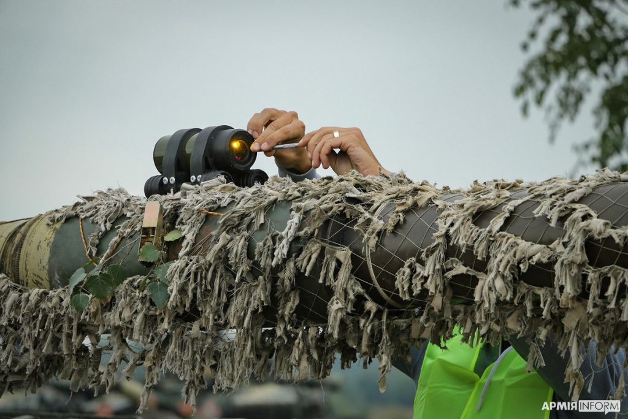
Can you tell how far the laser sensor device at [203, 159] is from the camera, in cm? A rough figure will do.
Approximately 156 cm.
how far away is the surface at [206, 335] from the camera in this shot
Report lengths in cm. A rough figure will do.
Depth: 133 cm.
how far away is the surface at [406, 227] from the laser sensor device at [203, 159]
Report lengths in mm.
Around 495 mm, point to point.
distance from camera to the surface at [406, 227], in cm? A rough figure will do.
It's 118 cm away.
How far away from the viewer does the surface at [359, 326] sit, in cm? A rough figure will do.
I'd say 124 cm.
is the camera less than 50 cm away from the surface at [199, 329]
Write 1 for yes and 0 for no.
0
